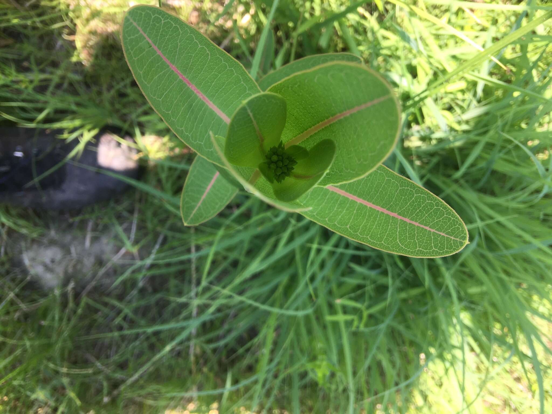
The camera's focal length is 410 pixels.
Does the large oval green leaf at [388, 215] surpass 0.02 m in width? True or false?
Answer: True
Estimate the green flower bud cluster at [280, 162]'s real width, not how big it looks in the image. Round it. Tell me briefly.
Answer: Just about 0.02 m.
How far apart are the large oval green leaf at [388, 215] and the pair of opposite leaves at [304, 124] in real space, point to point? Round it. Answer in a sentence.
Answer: I get 0.08 m.
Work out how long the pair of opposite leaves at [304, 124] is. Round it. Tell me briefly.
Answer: Looks like 0.23 m.
